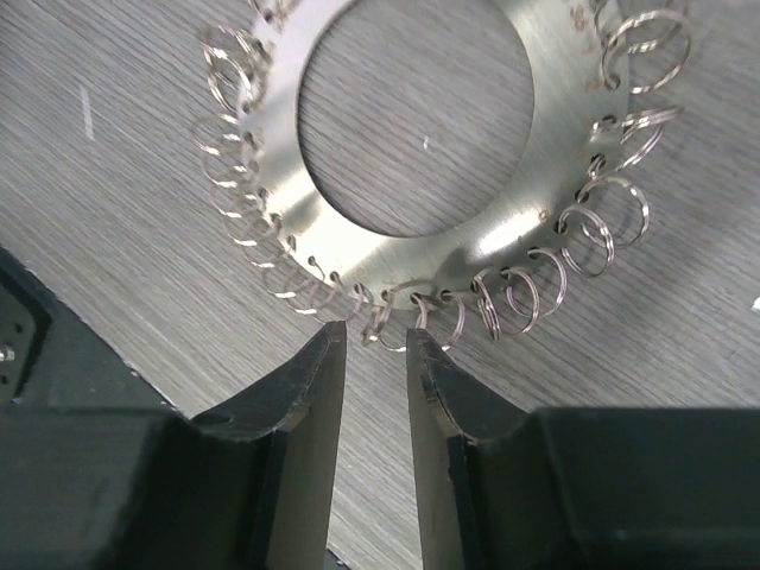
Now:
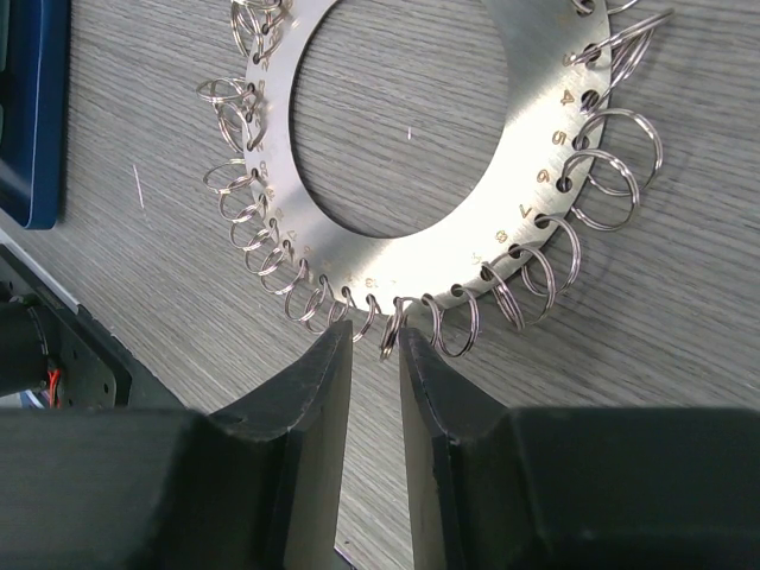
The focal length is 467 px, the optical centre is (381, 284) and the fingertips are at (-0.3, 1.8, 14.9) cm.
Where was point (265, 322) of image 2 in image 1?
[235, 289]
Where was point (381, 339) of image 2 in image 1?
[364, 327]
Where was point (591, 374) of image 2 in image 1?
[549, 383]
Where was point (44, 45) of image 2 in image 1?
out of view
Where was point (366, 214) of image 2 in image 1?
[366, 208]
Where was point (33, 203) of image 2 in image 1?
out of view
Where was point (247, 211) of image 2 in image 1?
[232, 176]
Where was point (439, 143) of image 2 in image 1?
[454, 160]
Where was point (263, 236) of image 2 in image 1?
[248, 206]
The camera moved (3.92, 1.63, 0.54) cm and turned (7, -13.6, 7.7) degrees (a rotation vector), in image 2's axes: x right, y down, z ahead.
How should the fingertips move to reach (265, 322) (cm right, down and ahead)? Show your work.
Same point in image 1: (235, 289)
Lens distortion: small
Corrected for the turn = (235, 289) rotated by (-7, 13.6, -7.7) degrees = (355, 357)
Parallax in x = 355 - 265 = 90 px
Pixels from centre = 355 - 381 = -26 px
Depth = (focal length * move right - pixels from centre * move ahead) / parallax = (467 * 3.92 - (-26) * 0.54) / 90 = (1830.64 - (-14.04)) / 90 = 1844.68 / 90 = 20.5 cm
Right of the camera = (x - centre x) * depth / focal length = (265 - 381) * 20.5 / 467 = -5.1 cm
Down from the camera = (y - centre y) * depth / focal length = (322 - 284) * 20.5 / 467 = 1.7 cm
Offset = (right, down, depth) - fingertips = (-5.1, 1.7, 20.5) - (-0.3, 1.8, 14.9) = (-4.8, -0.1, 5.6) cm
If I closed now, would that point be between the fingertips? no
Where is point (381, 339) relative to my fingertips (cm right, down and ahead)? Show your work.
Same point in image 1: (364, 327)
Lens distortion: small
Corrected for the turn = (364, 327) rotated by (-7, 13.6, -7.7) degrees = (487, 381)
Parallax in x = 487 - 381 = 106 px
Pixels from centre = 487 - 381 = 106 px
Depth = (focal length * move right - pixels from centre * move ahead) / parallax = (467 * 3.92 - 106 * 0.54) / 106 = (1830.64 - 57.24) / 106 = 1773.4 / 106 = 16.7 cm
Right of the camera = (x - centre x) * depth / focal length = (381 - 381) * 16.7 / 467 = 0.0 cm
Down from the camera = (y - centre y) * depth / focal length = (339 - 284) * 16.7 / 467 = 2.0 cm
Offset = (right, down, depth) - fingertips = (0.0, 2.0, 16.7) - (-0.3, 1.8, 14.9) = (0.3, 0.2, 1.8) cm
If I closed now, would that point be between the fingertips? maybe
